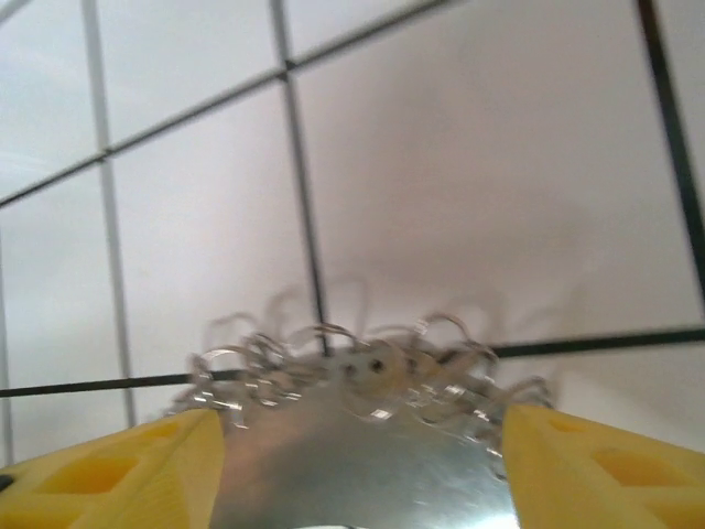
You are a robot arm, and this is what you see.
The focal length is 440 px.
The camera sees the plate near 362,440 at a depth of 13 centimetres.
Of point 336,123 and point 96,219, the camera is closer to point 336,123.
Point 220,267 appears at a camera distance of 16 centimetres.
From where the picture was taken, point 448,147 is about 12 centimetres away.
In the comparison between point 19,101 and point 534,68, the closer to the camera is point 534,68.
